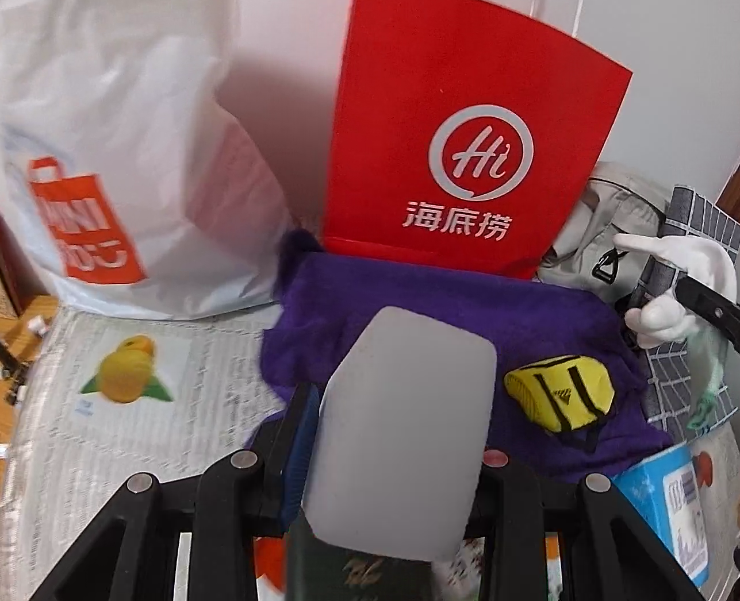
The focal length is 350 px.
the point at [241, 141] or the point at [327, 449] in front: The point at [327, 449].
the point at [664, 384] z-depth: 309 mm.
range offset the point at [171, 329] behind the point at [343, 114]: 49 mm.
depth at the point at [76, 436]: 191 mm.
